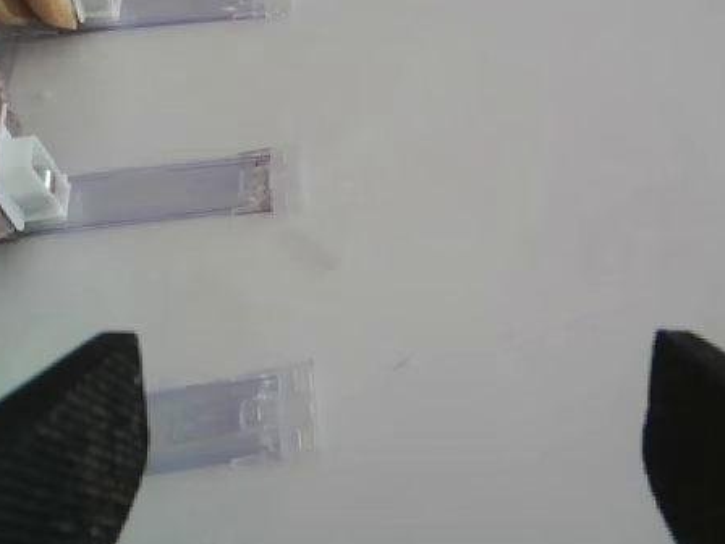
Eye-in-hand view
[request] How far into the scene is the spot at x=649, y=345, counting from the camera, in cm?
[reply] Roughly 34.3cm.
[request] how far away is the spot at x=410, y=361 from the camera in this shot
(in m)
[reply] I'd say 0.348m.
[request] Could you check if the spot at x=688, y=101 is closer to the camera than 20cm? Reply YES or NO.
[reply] NO.
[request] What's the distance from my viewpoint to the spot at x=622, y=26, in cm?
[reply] That's 44.9cm.
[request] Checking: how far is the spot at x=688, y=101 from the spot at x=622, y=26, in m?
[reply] Looks like 0.067m.
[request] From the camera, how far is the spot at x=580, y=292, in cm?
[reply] Somewhere near 35.9cm.
